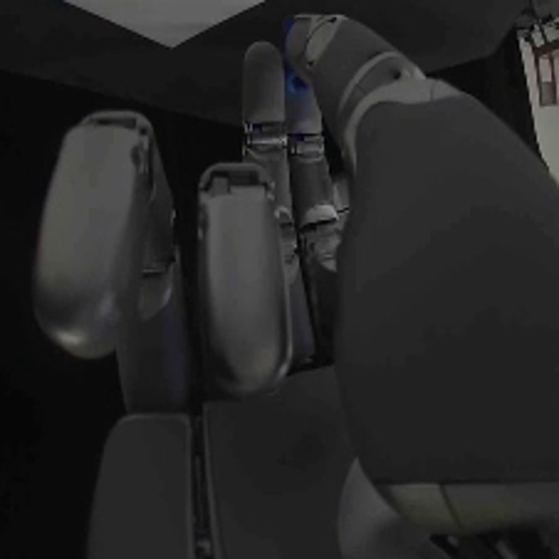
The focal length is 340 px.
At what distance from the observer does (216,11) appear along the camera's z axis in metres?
0.266

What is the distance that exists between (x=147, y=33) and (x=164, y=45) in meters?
0.033

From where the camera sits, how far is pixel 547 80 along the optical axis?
5.971ft

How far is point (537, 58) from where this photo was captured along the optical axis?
1.719m

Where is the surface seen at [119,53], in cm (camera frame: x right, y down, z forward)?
(-17.8, -17.2, 30.0)

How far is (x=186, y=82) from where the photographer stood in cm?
40.7

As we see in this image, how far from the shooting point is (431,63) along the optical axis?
1.652 feet

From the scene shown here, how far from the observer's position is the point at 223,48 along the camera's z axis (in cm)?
33.8

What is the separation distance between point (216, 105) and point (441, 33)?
374 mm

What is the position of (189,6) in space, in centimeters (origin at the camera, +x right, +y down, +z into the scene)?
(-9.1, -18.2, 24.8)

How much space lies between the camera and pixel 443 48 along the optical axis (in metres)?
0.445

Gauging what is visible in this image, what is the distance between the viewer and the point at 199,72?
15.33 inches

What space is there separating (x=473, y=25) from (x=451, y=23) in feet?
0.178

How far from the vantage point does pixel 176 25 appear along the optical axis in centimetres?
27.5

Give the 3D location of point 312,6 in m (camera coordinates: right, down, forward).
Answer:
(0.024, -0.216, 0.283)
